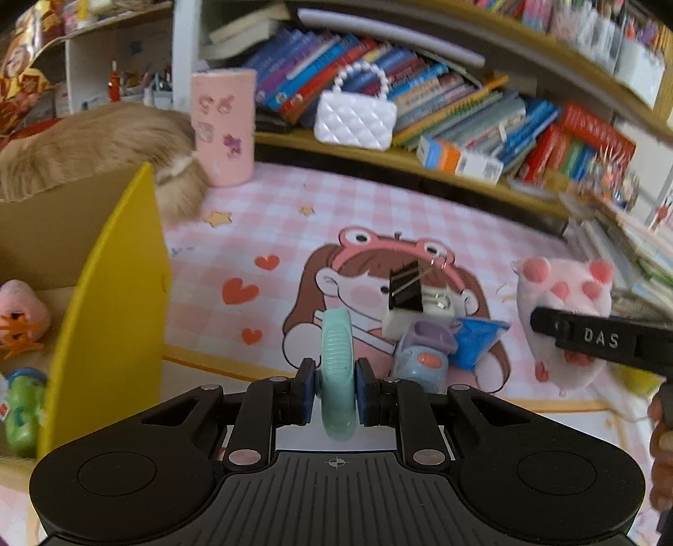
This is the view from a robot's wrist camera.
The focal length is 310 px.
The spot at <273, 113> from the spot at <557, 341>, distance, in mm? Don't use digits. five hundred thirty millimetres
How far from the camera would you say the spot at <273, 113> is, in mm? Don't use digits. four hundred seventy-nine millimetres
How far is the spot at <557, 341> from me, looking through this camera, in mm? Don't use digits. one hundred forty-nine millimetres
Measured from the camera, is the spot at <190, 421> farther than the spot at <503, 271>? Reply YES or NO. NO
How far off is the spot at <133, 264> from whoever took this picture, in mm? Don't use digits. one hundred sixty-three millimetres
Compute the depth of the spot at <272, 98> in camera coordinates. Report lengths in mm. Don't use digits. four hundred seventy-eight millimetres
